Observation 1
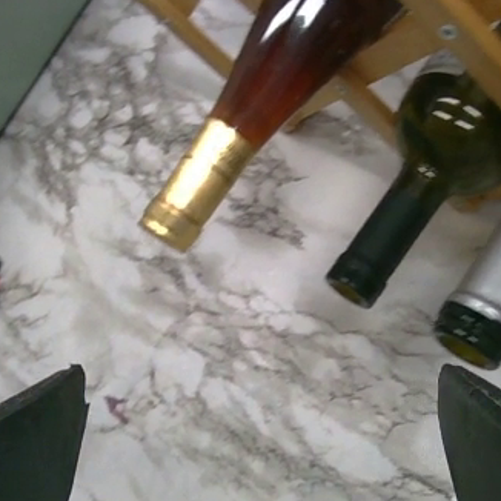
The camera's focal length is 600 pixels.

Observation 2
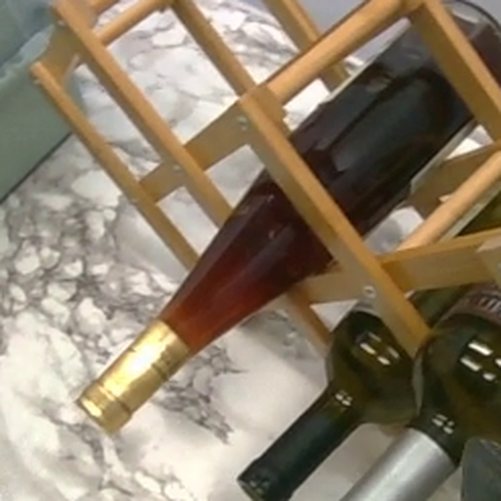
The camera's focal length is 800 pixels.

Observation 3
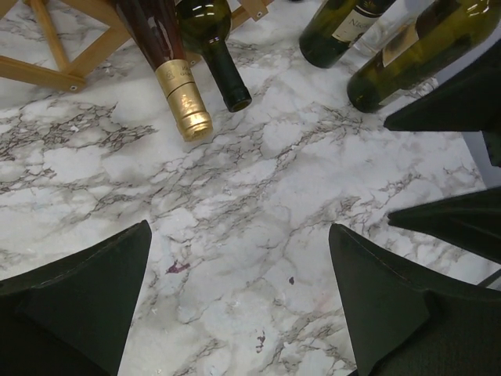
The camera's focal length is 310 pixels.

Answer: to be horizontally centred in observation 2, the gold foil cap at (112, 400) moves right.
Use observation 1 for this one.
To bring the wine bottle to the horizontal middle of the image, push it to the left.
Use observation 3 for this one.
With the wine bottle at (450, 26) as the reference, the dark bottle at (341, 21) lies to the left in the picture.
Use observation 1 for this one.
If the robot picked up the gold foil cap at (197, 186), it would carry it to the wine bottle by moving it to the right in the frame.
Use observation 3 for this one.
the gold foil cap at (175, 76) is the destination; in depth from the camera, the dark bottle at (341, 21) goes closer
